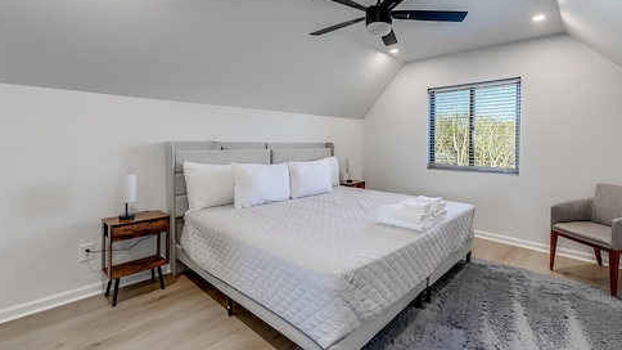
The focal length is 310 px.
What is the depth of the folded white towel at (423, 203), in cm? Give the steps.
Opposite edges: (401, 202), (445, 206)
True size: about 36.1 cm
Size in the image = sqrt((445 - 401)^2 + (206 - 202)^2) = 44 px
Depth = focal length * true size / size in the image = 310 * 36.1 / 44 = 254.3 cm
